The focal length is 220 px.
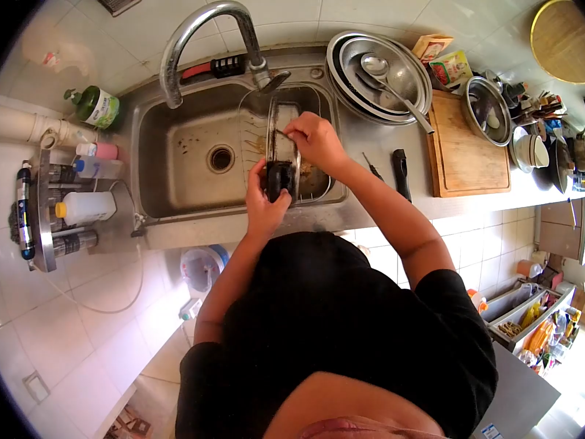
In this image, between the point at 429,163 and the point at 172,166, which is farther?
the point at 172,166

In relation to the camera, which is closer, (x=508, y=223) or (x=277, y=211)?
(x=277, y=211)

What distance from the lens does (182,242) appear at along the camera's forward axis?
0.595 metres

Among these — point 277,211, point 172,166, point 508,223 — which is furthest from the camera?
point 508,223

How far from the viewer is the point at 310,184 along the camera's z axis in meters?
0.633

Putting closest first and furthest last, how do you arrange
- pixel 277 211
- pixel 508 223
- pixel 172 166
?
pixel 277 211, pixel 172 166, pixel 508 223

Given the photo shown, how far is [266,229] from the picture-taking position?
369 millimetres

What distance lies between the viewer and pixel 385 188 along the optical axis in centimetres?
32.7

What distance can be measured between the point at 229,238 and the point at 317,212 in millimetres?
247

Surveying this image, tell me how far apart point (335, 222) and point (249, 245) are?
0.949 feet

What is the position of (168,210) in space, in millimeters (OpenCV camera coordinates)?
(-468, -38, 752)

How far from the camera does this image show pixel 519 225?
141.8cm

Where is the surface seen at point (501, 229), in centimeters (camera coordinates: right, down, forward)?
(200.4, 8.3, 144.1)

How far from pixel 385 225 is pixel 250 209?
22.7 cm

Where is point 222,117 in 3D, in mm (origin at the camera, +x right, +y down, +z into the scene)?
(-279, -402, 786)

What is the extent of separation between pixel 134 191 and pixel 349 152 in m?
0.667

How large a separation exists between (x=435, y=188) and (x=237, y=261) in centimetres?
56.2

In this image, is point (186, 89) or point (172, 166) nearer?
point (186, 89)

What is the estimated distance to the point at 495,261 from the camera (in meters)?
1.444

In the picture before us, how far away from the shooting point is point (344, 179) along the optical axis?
0.334 metres

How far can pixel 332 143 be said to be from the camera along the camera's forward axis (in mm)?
324

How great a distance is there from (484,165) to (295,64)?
0.680m

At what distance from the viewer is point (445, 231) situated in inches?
55.72
